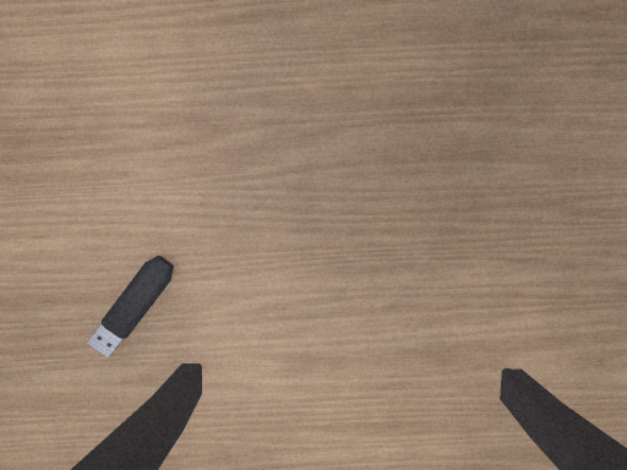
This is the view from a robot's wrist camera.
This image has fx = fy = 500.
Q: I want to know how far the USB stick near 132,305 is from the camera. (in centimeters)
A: 22 centimeters or so.
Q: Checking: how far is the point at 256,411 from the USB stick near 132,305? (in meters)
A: Close to 0.08 meters.
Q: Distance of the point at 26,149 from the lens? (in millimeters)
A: The point at 26,149 sits about 220 millimeters away.
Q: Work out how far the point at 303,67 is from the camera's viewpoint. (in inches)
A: The depth is 8 inches.
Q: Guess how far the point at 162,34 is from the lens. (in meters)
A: Approximately 0.21 meters.
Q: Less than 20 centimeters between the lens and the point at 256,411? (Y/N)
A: N
